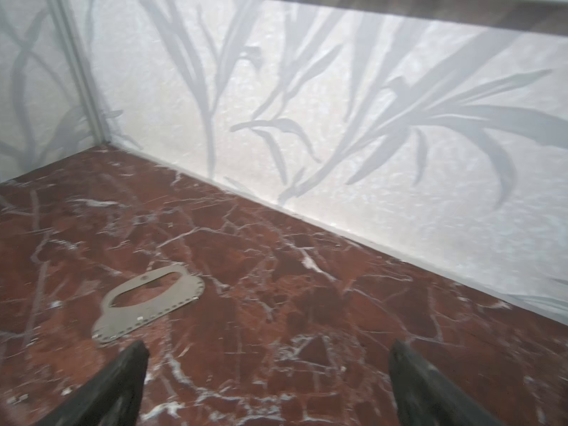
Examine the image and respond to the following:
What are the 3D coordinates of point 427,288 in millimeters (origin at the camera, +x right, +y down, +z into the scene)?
(252, 125, 446)

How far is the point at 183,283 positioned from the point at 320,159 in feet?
1.105

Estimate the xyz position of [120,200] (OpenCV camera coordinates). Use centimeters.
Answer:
(-35.9, -2.6, 49.7)

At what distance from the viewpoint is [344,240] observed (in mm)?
506

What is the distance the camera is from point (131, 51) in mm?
529

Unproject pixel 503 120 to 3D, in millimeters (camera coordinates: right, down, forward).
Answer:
(309, -122, 368)

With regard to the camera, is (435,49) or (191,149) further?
(191,149)

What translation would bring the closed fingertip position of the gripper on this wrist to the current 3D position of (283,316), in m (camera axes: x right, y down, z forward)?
(0.006, 0.096, 0.268)

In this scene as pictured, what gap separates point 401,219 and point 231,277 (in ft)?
1.132

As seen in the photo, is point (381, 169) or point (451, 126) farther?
point (381, 169)

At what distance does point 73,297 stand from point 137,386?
0.363m

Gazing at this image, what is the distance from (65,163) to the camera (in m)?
0.568

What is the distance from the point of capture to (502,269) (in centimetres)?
47.0

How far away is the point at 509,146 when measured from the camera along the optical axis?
380mm

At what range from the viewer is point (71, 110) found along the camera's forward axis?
2.019 feet

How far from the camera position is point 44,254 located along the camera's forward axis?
0.372m

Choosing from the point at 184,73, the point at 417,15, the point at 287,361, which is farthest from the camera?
the point at 184,73

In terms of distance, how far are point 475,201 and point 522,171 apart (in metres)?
0.068

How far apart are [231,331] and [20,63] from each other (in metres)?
0.725

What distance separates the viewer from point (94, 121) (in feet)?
2.174

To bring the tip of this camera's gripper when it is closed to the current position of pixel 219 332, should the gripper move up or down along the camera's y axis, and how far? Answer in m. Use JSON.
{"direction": "down", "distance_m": 0.106}

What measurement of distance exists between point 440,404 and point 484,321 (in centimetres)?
45.8

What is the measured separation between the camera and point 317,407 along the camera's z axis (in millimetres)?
285

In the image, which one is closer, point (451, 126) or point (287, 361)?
point (287, 361)

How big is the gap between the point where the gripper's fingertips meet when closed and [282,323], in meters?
0.280

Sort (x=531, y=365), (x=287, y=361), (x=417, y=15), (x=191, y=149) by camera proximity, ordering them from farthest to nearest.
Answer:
(x=191, y=149), (x=531, y=365), (x=417, y=15), (x=287, y=361)

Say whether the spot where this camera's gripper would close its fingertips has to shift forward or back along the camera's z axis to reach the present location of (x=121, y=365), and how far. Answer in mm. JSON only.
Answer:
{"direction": "back", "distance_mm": 19}
